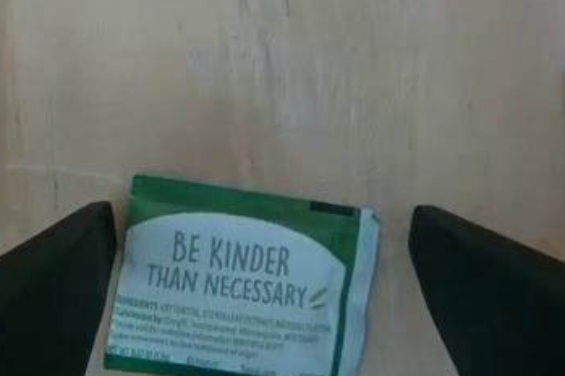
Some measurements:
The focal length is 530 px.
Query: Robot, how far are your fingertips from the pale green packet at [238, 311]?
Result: 1.8cm
